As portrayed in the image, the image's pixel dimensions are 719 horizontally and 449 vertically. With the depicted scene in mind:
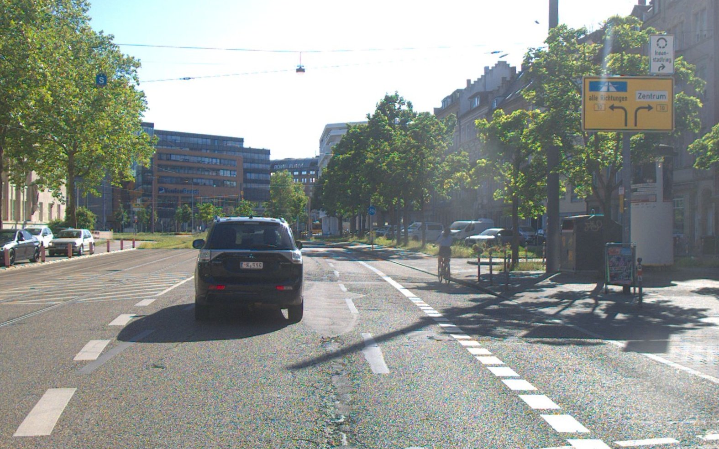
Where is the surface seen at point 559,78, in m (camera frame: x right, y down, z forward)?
(5.62, -3.90, 20.78)

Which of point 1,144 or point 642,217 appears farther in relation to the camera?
point 1,144

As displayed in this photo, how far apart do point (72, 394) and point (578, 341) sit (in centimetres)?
674

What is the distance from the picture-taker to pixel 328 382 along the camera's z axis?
24.7 feet

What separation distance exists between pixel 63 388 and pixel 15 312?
7.29 metres

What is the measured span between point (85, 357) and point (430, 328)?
5.30m

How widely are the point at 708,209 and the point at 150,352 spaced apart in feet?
143

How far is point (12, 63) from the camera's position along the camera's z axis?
3086 cm

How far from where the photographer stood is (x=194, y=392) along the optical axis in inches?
271

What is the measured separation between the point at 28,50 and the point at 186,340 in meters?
24.4

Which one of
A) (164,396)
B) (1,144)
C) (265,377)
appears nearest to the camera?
(164,396)

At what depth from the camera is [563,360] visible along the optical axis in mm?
8751

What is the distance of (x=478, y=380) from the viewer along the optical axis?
7510 mm

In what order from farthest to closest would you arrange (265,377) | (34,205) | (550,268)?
(34,205), (550,268), (265,377)

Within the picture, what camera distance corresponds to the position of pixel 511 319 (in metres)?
13.1

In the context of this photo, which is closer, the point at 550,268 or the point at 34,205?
the point at 550,268

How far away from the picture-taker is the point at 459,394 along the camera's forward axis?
6921 mm

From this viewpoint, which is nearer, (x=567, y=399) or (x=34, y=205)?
(x=567, y=399)

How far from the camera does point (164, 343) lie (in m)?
9.71

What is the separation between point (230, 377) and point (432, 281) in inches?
628

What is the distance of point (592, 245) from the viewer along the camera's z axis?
2297 centimetres

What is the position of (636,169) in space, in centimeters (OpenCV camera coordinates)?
(942, -177, 2525)

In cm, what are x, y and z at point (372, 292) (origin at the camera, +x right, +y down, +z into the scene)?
(33, 164, 1865)
